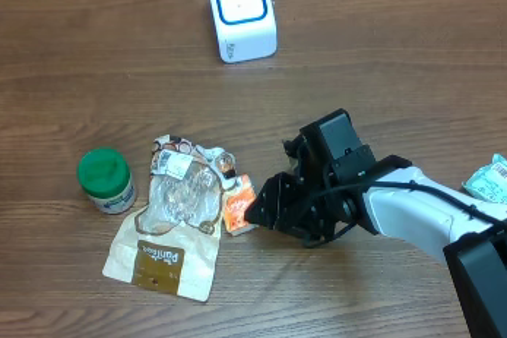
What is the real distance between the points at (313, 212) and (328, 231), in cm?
6.5
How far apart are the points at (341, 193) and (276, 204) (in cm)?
13.0
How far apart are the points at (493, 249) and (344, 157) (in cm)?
28.1
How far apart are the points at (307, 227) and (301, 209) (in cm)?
3.1
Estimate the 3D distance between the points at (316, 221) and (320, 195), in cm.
4.0
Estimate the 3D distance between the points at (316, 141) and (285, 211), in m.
0.107
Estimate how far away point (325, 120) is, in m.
0.747
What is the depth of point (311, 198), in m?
0.815
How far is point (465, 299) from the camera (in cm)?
52.0
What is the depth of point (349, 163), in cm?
75.3
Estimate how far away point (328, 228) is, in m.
0.875
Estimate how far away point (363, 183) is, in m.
0.687
